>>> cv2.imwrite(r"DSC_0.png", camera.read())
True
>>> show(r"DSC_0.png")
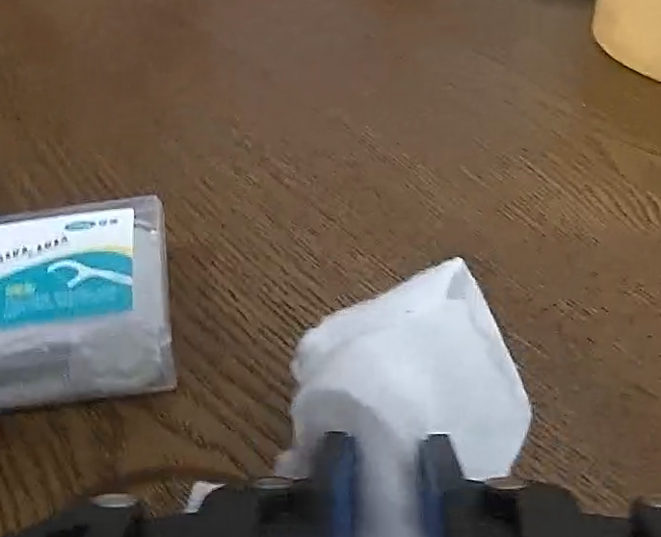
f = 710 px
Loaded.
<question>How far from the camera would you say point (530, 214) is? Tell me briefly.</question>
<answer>Point (530, 214) appears at a camera distance of 9.8 inches.</answer>
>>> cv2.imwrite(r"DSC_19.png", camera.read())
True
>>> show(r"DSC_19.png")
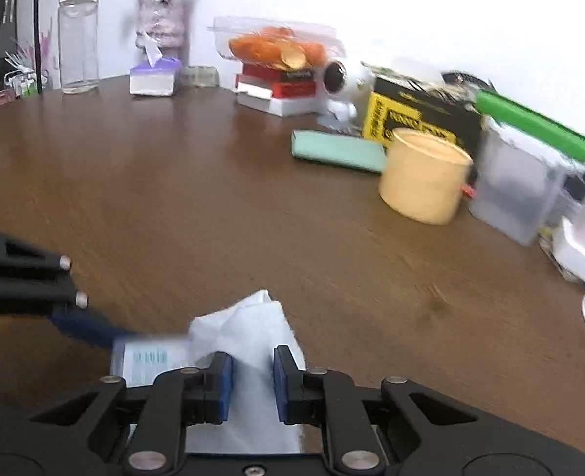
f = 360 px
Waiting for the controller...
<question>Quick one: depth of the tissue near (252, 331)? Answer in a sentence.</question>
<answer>From the viewpoint of this photo, the tissue near (252, 331) is 5.8 inches away.</answer>
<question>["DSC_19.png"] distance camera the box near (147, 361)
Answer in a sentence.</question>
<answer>Looking through the camera, the box near (147, 361) is about 6.3 inches away.</answer>
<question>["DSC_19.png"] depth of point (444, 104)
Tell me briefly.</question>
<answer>Point (444, 104) sits 18.8 inches from the camera.</answer>
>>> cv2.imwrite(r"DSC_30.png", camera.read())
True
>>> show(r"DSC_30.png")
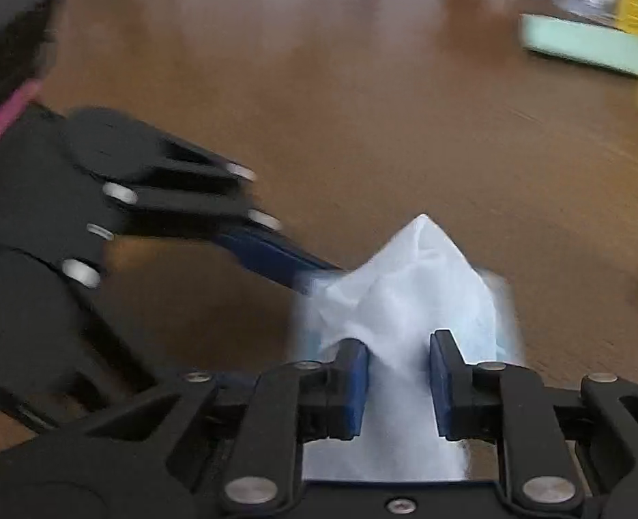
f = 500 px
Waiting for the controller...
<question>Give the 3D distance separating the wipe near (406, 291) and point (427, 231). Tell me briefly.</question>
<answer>The wipe near (406, 291) and point (427, 231) are 1.1 inches apart.</answer>
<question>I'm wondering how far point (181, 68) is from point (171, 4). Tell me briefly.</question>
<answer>Between point (171, 4) and point (181, 68), the distance is 9.1 inches.</answer>
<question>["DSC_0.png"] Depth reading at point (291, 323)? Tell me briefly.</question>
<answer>The depth of point (291, 323) is 8.3 inches.</answer>
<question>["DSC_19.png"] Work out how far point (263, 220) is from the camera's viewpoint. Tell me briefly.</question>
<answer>The range from the camera to point (263, 220) is 13.1 inches.</answer>
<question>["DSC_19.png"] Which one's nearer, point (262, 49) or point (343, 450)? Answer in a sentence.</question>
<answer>The nearer to the camera, of point (262, 49) and point (343, 450), is point (343, 450).</answer>
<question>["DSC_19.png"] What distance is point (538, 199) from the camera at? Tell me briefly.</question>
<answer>In camera coordinates, point (538, 199) has a depth of 13.8 inches.</answer>
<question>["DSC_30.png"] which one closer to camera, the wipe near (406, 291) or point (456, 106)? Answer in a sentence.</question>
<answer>Comparing how far the wipe near (406, 291) and point (456, 106) are from the camera, the nearer is the wipe near (406, 291).</answer>
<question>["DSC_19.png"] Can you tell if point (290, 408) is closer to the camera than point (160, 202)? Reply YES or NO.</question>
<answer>YES</answer>
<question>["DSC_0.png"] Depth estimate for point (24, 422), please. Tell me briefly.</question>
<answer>The distance from the camera to point (24, 422) is 7.2 inches.</answer>
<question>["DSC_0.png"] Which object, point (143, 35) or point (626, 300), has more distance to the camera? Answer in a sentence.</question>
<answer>Of point (143, 35) and point (626, 300), the one farther from the camera is point (143, 35).</answer>
